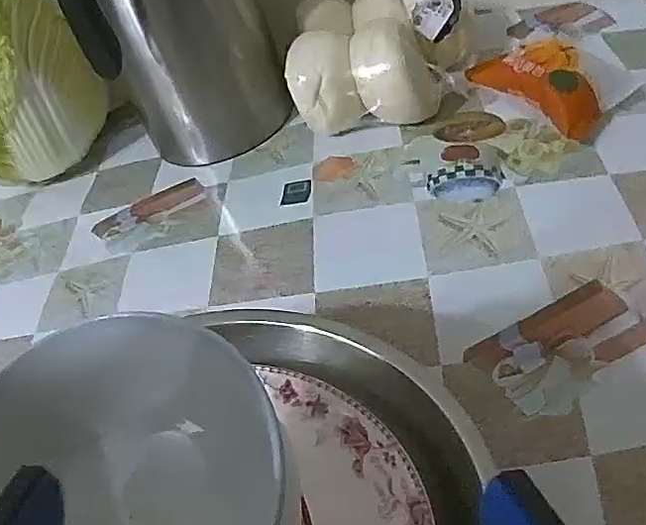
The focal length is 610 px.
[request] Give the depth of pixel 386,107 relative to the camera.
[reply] About 420 mm from the camera.
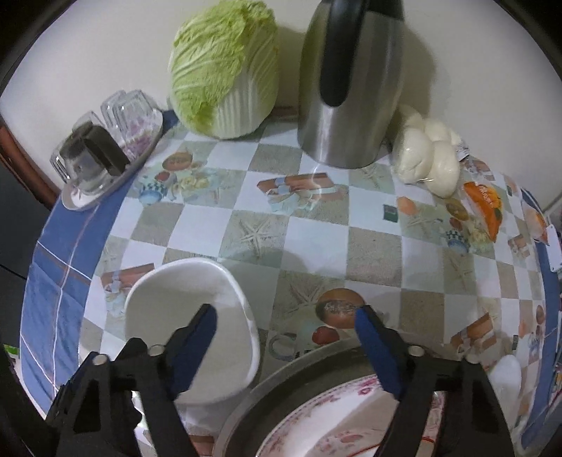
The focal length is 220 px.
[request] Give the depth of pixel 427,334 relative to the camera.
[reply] About 184 mm from the camera.
